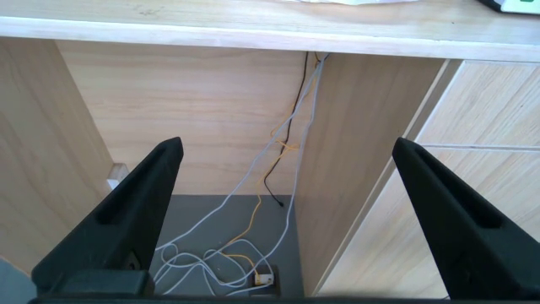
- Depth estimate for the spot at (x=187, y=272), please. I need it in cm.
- 104.3 centimeters
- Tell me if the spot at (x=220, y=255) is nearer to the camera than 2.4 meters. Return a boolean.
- true
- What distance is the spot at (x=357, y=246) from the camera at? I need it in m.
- 0.610 meters
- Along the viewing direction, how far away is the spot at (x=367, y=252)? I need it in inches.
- 25.0 inches
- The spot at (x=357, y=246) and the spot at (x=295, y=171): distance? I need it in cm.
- 56.7 centimeters
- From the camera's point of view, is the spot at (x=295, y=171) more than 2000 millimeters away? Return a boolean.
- false
